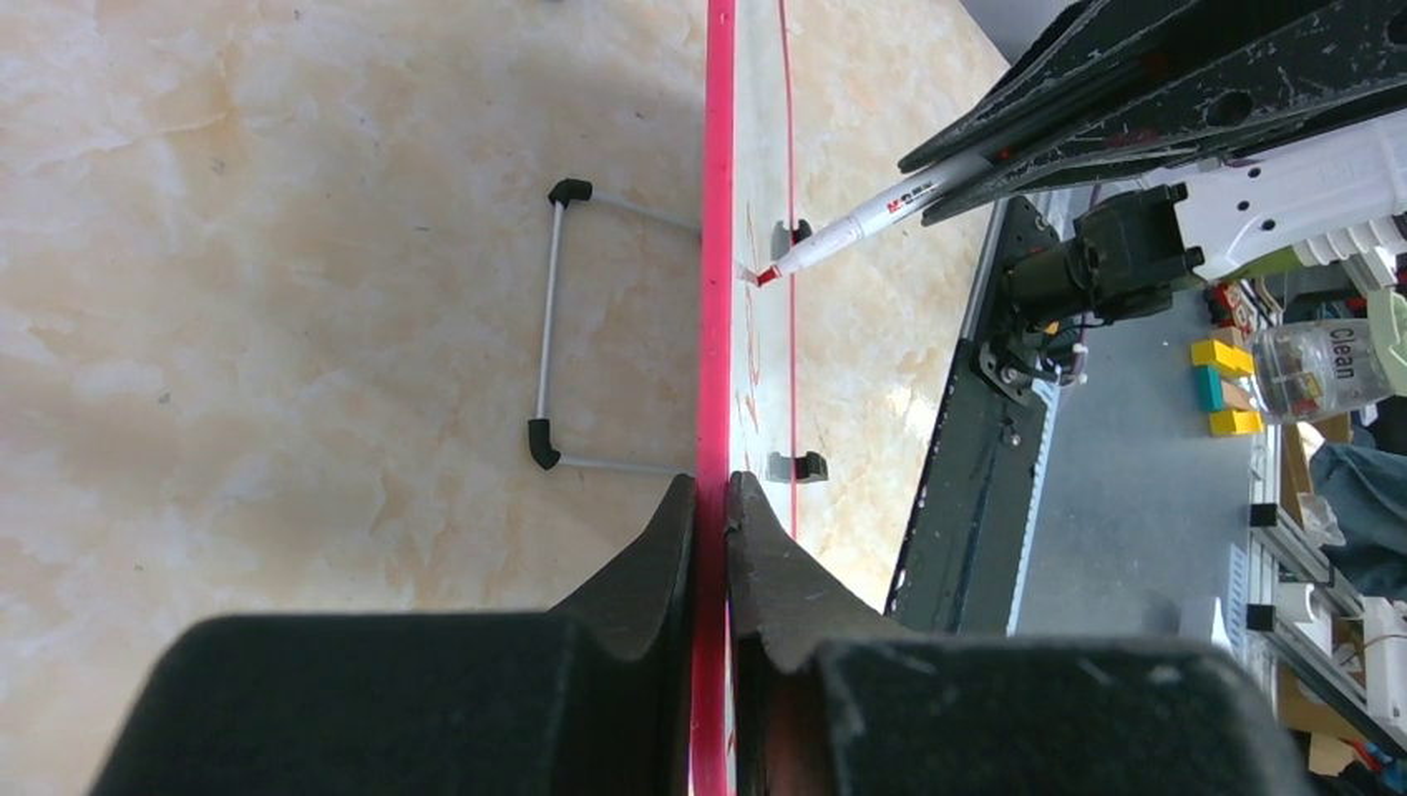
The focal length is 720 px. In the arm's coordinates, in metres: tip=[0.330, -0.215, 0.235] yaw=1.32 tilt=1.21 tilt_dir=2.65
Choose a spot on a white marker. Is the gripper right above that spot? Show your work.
White marker: pixel (916, 191)
Going straight down, the gripper lands at: (462, 547)
Gap right in the image ≈ 0.073 m
Gap up in the image ≈ 0.095 m
Image right, in the arm's axes = (cos(yaw), sin(yaw)) = (cos(1.32), sin(1.32)) = (0.248, 0.969)
Image up, in the arm's axes = (-sin(yaw), cos(yaw)) = (-0.969, 0.248)
Move = gap right × image right + gap up × image up = 0.073 × (0.248, 0.969) + 0.095 × (-0.969, 0.248) = (-0.074, 0.094) m
New position = tip + move = (0.330, -0.215) + (-0.074, 0.094) = (0.256, -0.121) m
Length of the move = √((-0.074)² + 0.094²) = 0.120 m
Lined up (within 0.02 m)? 0.120 ≥ 0.02, so no
